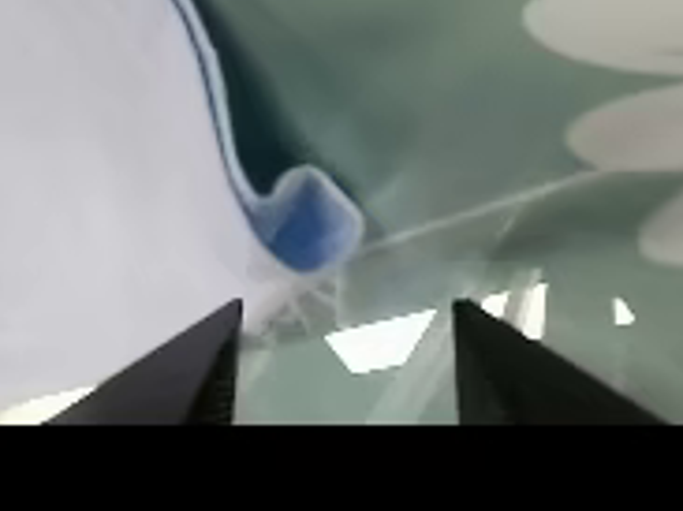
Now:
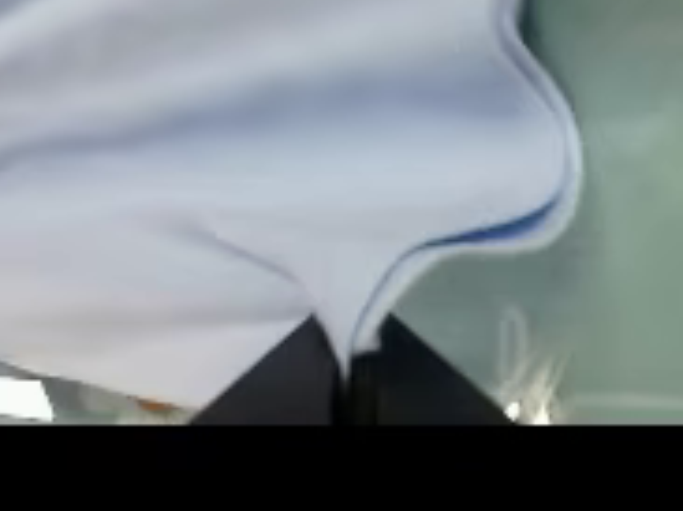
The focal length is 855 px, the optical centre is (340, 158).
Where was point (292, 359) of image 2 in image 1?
on the gripper
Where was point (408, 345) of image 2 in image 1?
on the gripper
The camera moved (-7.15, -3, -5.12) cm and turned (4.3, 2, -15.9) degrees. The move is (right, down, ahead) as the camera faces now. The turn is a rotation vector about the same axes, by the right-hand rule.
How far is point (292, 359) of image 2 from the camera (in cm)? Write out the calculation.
In image 1: it moves with the camera, so can't triangulate
Estimated depth ≈ 15.7 cm
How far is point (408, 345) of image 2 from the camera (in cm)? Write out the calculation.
In image 1: it moves with the camera, so can't triangulate
Estimated depth ≈ 16.6 cm
